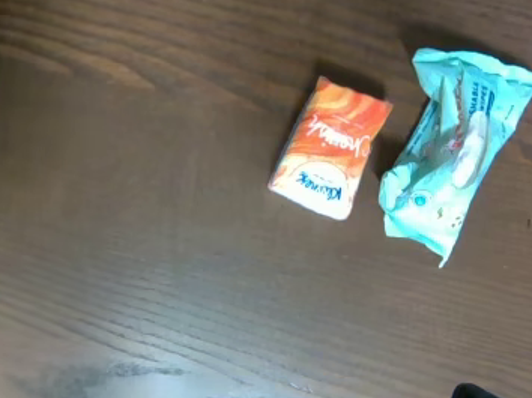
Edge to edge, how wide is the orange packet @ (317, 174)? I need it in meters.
0.047 m
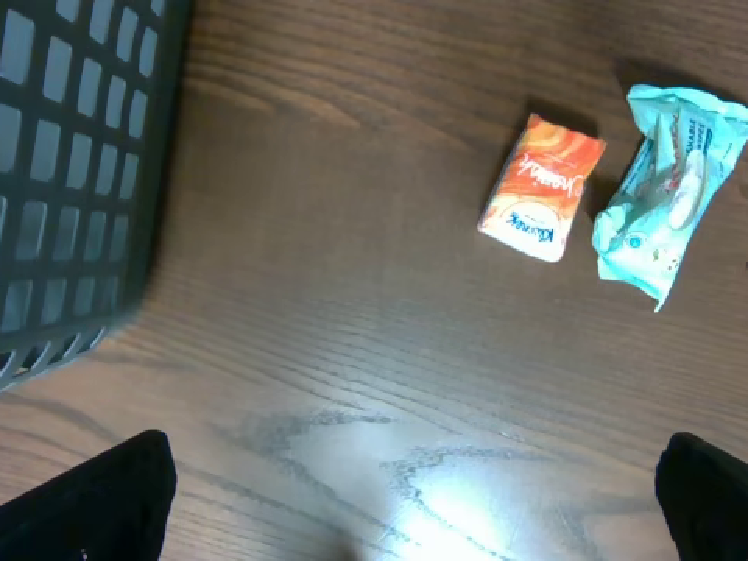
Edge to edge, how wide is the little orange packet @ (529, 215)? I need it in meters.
0.046 m
